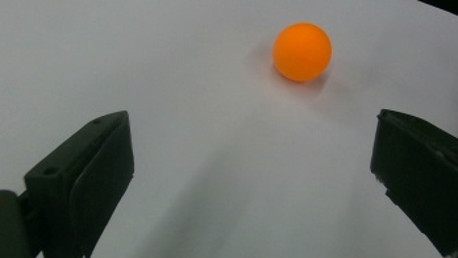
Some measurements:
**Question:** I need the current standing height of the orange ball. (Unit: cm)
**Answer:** About 3.7 cm

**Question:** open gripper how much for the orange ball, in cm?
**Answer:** About 3.8 cm

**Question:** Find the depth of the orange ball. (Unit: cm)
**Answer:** About 18.5 cm

